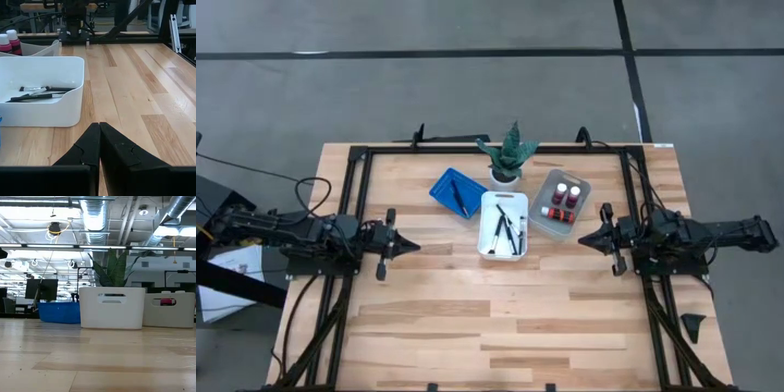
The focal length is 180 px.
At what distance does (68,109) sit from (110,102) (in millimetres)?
122

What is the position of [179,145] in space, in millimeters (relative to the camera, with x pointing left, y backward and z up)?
(-130, -290, -76)

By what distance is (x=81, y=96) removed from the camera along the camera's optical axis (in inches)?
11.47

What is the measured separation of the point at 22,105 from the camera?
0.274 m

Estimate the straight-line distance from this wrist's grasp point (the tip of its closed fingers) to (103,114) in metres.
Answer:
0.238

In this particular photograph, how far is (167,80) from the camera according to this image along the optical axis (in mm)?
472

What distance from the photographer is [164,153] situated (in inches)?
10.88

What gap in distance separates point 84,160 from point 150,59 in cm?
57.9

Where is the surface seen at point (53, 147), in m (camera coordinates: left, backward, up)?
(0.070, -0.273, -0.079)

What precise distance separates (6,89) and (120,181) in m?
0.395

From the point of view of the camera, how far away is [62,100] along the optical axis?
27.1 cm

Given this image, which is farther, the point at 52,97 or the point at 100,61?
the point at 100,61

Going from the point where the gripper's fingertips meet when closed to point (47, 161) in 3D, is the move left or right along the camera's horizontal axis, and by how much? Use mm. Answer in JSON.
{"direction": "left", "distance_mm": 76}

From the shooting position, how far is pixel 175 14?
0.677 m

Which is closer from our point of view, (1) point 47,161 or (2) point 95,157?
(2) point 95,157

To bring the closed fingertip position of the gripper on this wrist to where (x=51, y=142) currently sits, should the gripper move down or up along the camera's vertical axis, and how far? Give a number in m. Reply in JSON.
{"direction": "down", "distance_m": 0.053}

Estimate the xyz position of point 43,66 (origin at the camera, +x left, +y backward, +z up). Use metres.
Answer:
(0.119, -0.378, 0.068)

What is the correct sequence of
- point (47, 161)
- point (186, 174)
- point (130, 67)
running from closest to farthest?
point (186, 174)
point (47, 161)
point (130, 67)

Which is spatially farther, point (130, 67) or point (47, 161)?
point (130, 67)

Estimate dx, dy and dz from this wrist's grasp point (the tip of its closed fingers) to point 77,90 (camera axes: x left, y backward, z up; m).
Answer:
(0.034, -0.157, 0.032)

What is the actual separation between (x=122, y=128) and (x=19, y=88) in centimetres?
25.5

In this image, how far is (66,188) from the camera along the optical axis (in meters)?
0.035

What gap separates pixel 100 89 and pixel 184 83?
21.6cm

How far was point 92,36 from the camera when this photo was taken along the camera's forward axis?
71.0cm

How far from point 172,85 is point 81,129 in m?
0.270

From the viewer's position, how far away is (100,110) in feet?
1.169

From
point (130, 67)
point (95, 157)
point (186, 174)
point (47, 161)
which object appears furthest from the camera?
point (130, 67)
